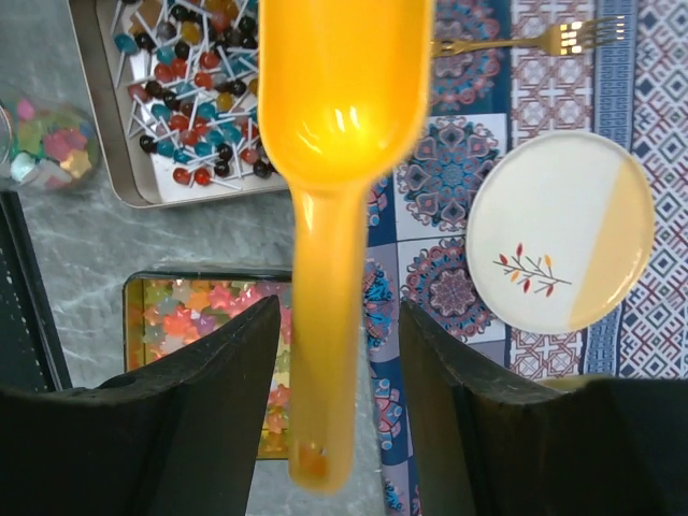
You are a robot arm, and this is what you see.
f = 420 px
Input: So which is further, the spot at column 367, row 110 or the spot at column 448, row 111?
Output: spot at column 448, row 111
Input: Camera-to-spot at column 573, row 216 range? [centimeters] Leave out the unit.
Output: 42.9
Input: how far the spot at column 367, row 110 from the spot at column 169, row 42
[centimeters] Leave out the unit.
Output: 29.9
Input: What's the distance from my viewpoint to the spot at column 376, row 234? [centimeters] Leave out the unit.
Output: 39.8
Input: Compute the depth of the spot at column 82, row 88 in camera coordinates. [centimeters] Leave out the unit.
Output: 35.4
